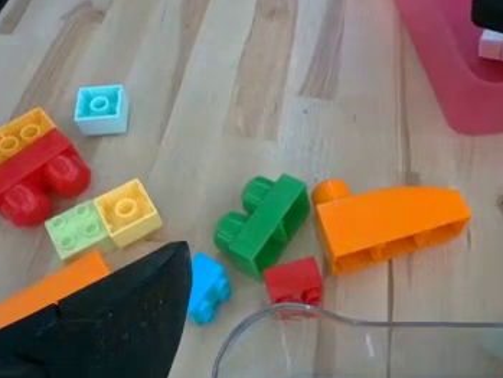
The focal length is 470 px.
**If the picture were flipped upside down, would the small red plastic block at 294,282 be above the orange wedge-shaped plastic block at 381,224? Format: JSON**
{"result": "yes"}

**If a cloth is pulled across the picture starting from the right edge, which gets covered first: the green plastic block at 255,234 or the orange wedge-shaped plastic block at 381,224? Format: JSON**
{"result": "the orange wedge-shaped plastic block"}

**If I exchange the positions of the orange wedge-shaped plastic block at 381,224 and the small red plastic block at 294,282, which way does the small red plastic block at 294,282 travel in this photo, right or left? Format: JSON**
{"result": "right"}

